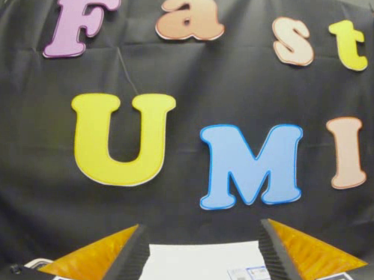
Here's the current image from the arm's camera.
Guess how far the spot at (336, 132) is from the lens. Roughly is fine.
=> 78 cm.
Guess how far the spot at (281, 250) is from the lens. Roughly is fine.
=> 10 cm.
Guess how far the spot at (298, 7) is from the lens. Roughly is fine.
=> 86 cm.
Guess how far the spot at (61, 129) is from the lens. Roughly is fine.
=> 71 cm.
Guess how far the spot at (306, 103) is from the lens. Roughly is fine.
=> 79 cm.
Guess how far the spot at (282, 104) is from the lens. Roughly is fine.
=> 79 cm.
